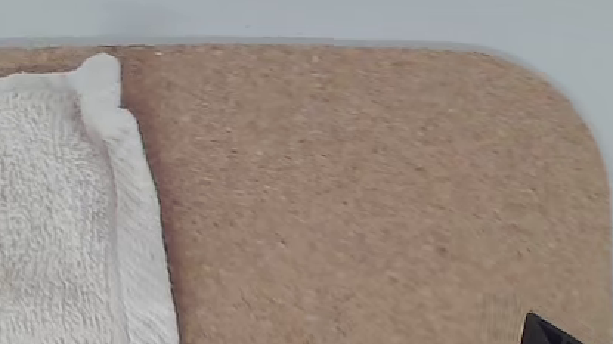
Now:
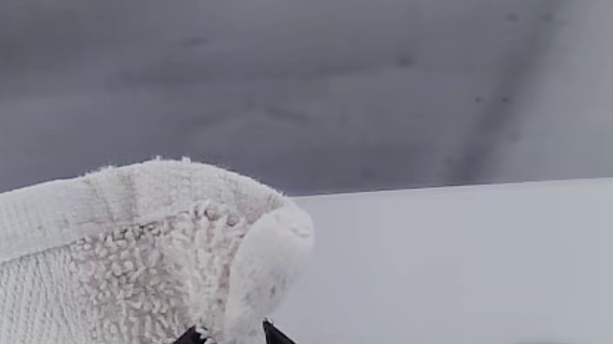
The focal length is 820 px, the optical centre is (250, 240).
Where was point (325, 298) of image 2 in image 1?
out of view
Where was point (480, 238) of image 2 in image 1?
out of view
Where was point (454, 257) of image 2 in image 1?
out of view
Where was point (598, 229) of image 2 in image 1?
out of view
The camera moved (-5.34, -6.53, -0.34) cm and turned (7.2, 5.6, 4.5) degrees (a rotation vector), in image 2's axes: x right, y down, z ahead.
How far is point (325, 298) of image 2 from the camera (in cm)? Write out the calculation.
Same point in image 1: out of view, so can't triangulate
Depth ~ 24.9 cm
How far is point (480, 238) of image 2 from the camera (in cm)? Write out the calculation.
Same point in image 1: out of view, so can't triangulate
Depth ~ 25.4 cm
